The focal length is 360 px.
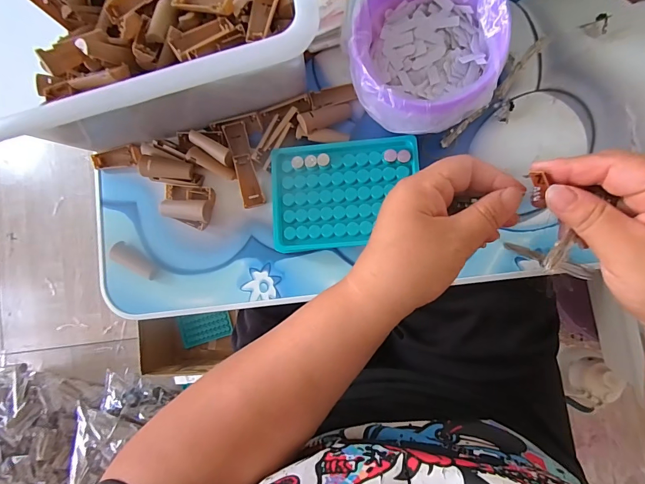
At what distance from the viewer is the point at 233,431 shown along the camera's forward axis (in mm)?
223

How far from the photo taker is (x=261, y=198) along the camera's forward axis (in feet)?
1.175

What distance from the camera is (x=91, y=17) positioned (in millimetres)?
362

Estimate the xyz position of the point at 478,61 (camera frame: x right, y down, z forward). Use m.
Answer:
(0.118, -0.136, 0.274)

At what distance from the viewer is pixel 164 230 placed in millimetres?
364

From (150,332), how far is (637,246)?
0.873 meters

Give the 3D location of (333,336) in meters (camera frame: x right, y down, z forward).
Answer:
(0.006, 0.056, 0.217)

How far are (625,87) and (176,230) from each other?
0.427 meters

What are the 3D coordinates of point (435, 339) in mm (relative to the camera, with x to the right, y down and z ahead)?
(111, 96, 355)

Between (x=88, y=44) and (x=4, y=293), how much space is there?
1044mm

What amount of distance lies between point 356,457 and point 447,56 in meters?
0.293

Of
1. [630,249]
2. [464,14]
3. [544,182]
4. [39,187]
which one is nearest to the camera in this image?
[630,249]

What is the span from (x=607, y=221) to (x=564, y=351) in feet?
1.803

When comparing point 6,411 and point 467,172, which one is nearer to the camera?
point 467,172

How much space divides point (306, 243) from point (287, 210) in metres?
0.035

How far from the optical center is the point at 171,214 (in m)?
0.359

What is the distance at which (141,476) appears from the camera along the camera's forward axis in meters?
0.229

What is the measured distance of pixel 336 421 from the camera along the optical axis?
320 mm

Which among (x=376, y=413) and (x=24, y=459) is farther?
(x=24, y=459)

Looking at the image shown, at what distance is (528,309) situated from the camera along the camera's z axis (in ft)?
1.056

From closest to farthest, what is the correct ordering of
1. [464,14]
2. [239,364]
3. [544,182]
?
[544,182] < [239,364] < [464,14]

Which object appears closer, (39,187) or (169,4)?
(169,4)

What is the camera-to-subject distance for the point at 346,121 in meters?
0.352
